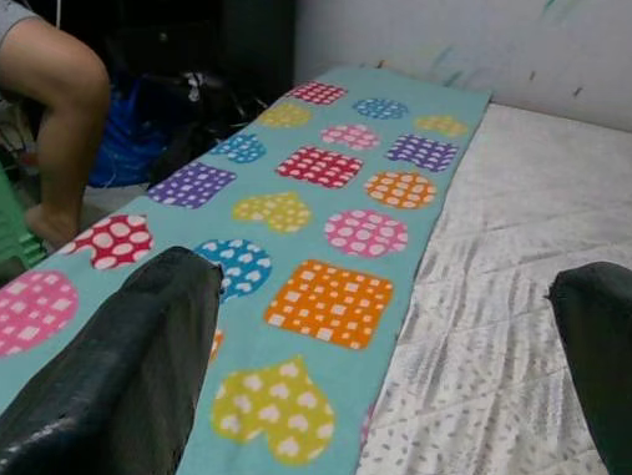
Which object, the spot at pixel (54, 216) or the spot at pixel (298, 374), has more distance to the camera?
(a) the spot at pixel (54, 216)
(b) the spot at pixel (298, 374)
(a) the spot at pixel (54, 216)
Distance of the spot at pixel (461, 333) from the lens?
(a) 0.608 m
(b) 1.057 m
(a) 0.608 m
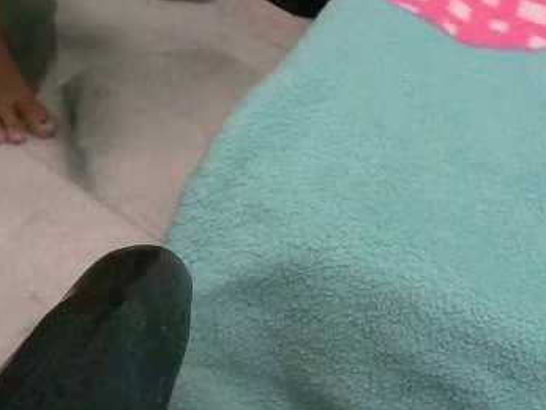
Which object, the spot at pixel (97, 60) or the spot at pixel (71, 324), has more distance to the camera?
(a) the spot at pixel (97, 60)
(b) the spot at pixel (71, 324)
(a) the spot at pixel (97, 60)
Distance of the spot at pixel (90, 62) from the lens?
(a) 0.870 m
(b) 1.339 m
(a) 0.870 m
